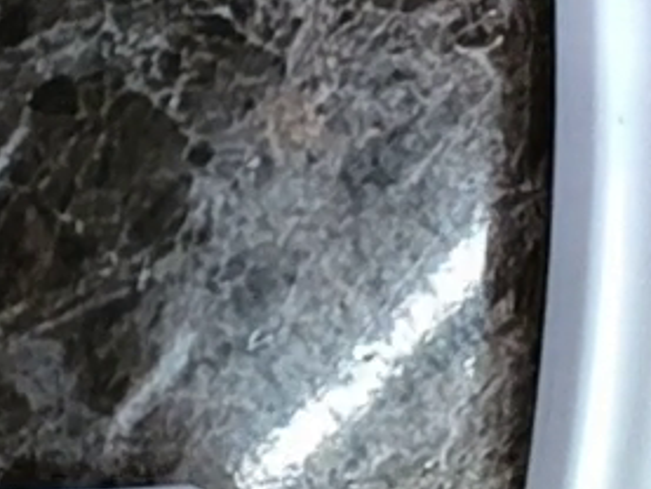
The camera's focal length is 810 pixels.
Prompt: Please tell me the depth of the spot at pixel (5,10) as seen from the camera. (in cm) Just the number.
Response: 9.6

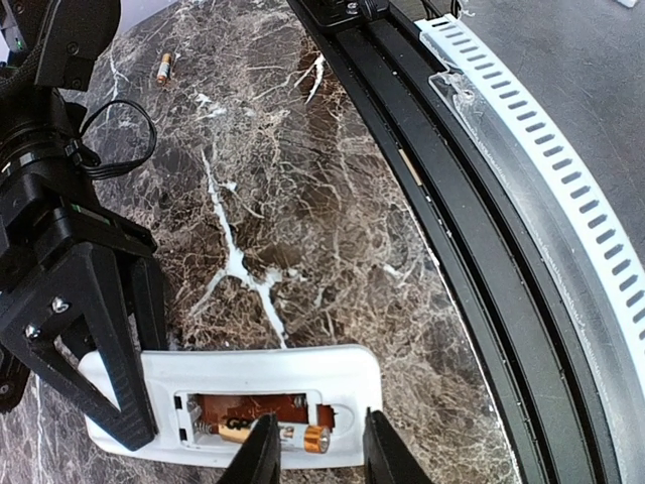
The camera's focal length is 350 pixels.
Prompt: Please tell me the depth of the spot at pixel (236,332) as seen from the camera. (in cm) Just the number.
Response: 19.6

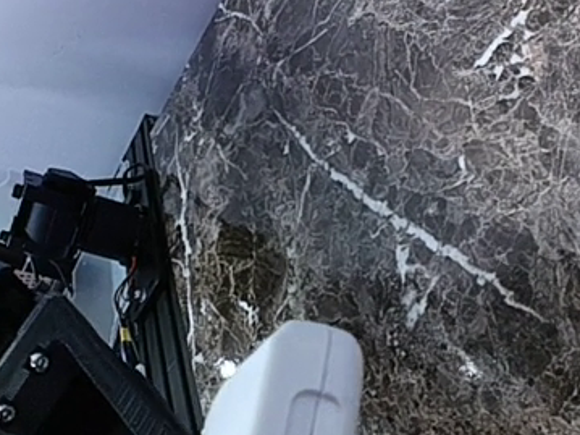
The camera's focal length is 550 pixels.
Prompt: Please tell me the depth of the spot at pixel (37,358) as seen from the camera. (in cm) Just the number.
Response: 16.5

